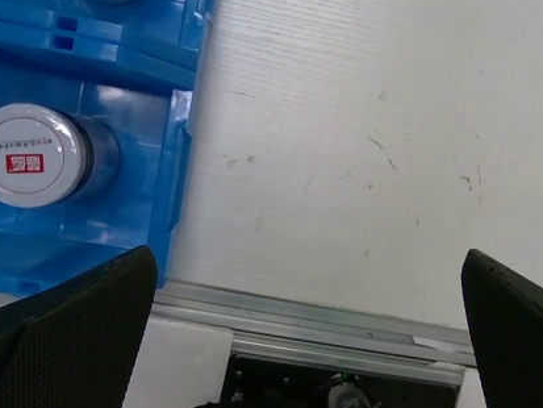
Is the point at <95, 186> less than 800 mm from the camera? yes
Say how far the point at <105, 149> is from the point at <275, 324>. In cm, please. I'd say 19.0 cm.
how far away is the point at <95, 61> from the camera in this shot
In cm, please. It's 30.7 cm away.
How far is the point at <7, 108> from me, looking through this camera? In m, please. The camera is 0.313 m from the point at <7, 108>.
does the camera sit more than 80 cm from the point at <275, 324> no
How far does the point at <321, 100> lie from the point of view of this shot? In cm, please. Estimated at 41.3 cm.
